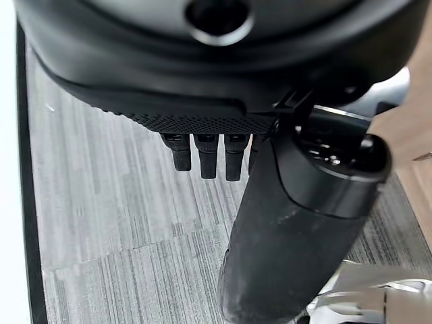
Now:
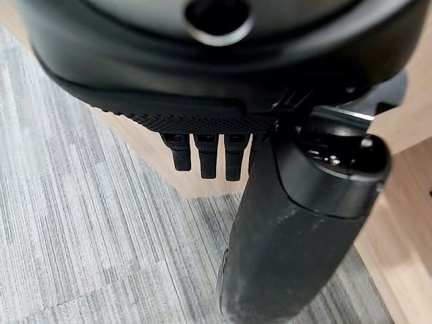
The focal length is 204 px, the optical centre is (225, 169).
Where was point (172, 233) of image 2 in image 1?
[232, 200]
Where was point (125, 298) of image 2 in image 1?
[188, 251]
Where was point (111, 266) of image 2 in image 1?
[178, 222]
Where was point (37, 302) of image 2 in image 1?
[116, 244]
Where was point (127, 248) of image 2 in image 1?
[192, 208]
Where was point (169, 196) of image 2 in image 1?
hidden
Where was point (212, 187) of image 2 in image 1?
hidden
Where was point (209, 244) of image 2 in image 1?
hidden
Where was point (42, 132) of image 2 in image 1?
hidden
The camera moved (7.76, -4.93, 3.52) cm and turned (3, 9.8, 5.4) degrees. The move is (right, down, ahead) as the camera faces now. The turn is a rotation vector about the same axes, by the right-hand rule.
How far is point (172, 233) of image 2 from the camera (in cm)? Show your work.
In image 1: (232, 200)
Lens distortion: small
With the camera's turn undone = (232, 200) rotated by (-3, -9.8, -5.4) degrees = (200, 212)
Shift in x = 200 - 172 = 28 px
Pixels from centre = 200 - 225 = -25 px
Depth = (focal length · move right - pixels from centre · move ahead) / shift = (204 · 7.76 - (-25) · 3.52) / 28 = (1583.04 - (-88)) / 28 = 1671.04 / 28 = 59.7 cm
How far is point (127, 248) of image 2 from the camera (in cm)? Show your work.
In image 1: (192, 208)
Lens distortion: small
With the camera's turn undone = (192, 208) rotated by (-3, -9.8, -5.4) degrees = (159, 226)
Shift in x = 159 - 127 = 32 px
Pixels from centre = 159 - 225 = -66 px
Depth = (focal length · move right - pixels from centre · move ahead) / shift = (204 · 7.76 - (-66) · 3.52) / 32 = (1583.04 - (-232.32)) / 32 = 1815.36 / 32 = 56.7 cm
